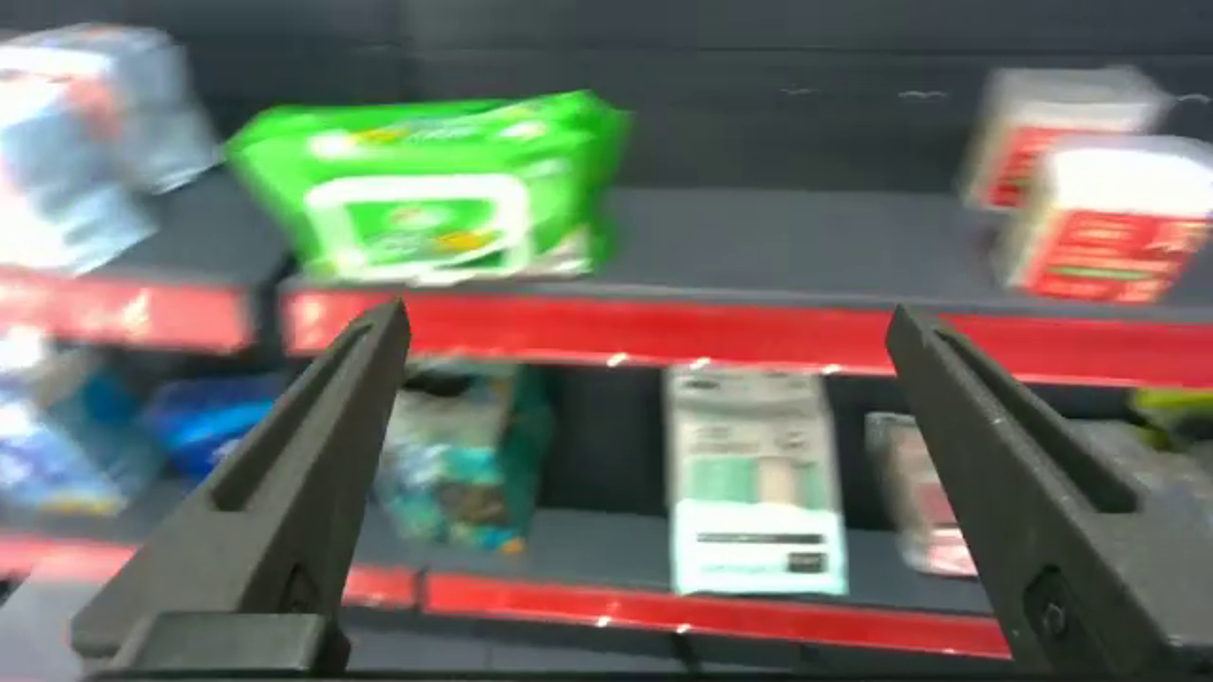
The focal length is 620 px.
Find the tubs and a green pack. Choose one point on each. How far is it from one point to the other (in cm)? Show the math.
Tubs: at (1088, 209), depth ≈ 32.8 cm
Green pack: at (436, 180), depth ≈ 34.7 cm
Difference across the image ≈ 35.0 cm
Depth difference = 34.7 - 32.8 = 1.9 cm
Straight-line distance = sqrt(difference across the image^2 + depth difference^2) = sqrt(35.0^2 + 1.9^2) = 35.1 cm
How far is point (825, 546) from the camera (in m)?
0.653
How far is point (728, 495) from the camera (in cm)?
67.6
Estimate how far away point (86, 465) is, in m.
0.748
